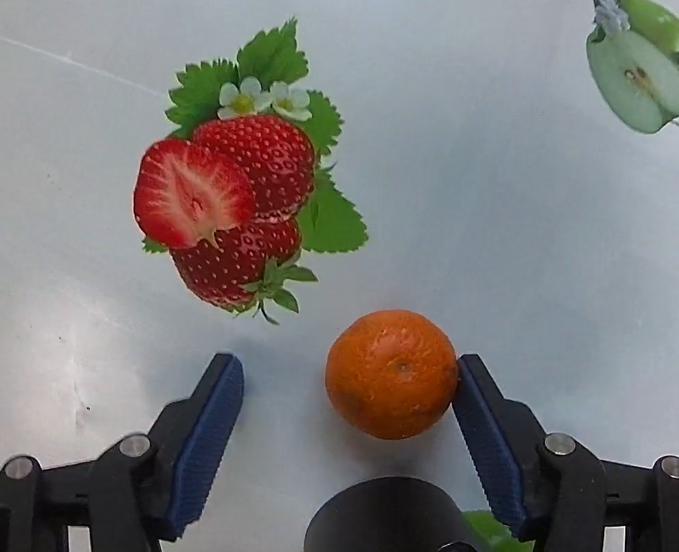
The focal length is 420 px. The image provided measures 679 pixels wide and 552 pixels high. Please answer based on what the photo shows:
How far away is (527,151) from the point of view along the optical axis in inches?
5.36

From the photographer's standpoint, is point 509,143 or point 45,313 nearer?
point 45,313

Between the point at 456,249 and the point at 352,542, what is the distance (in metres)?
0.095

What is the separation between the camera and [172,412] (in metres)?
0.090

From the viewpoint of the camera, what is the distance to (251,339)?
125mm

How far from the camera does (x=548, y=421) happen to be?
13.7 centimetres

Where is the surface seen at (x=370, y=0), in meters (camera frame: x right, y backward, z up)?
(0.011, -0.128, 0.098)

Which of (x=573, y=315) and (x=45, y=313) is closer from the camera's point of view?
(x=45, y=313)

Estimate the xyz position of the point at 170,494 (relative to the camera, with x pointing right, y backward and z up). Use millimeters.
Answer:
(-32, -68, -42)

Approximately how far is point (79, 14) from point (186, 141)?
7.4cm

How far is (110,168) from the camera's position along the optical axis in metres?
0.117

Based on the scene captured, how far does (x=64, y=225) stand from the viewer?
0.116 metres

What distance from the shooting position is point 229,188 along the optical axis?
12.3cm

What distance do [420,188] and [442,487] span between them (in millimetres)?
104

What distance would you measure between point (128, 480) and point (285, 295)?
0.072 meters

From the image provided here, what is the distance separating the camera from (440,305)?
0.133 m
